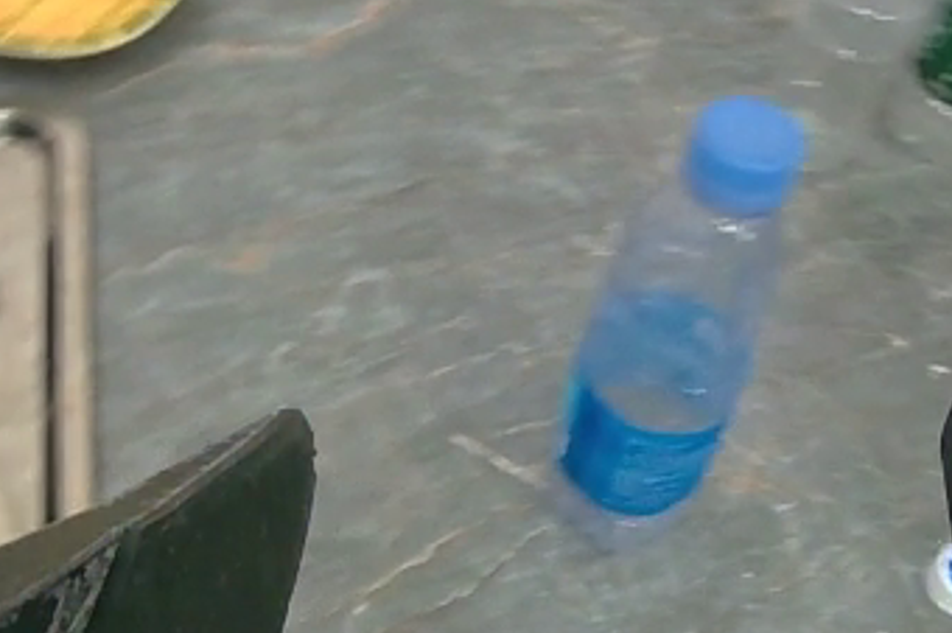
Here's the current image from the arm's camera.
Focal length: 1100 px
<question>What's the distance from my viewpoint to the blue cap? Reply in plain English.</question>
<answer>About 30.9 cm.</answer>
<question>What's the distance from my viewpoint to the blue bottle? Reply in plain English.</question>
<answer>About 35.7 cm.</answer>
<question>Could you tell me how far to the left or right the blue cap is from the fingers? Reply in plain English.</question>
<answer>I'd say 3.1 cm to the right.</answer>
